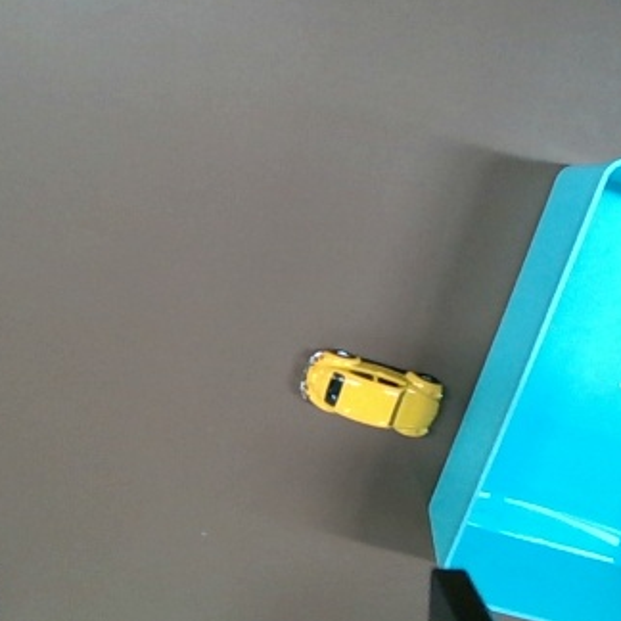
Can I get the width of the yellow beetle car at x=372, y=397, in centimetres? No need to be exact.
~5cm
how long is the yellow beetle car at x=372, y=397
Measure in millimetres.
~106mm
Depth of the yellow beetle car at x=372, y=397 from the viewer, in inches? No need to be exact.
~22in
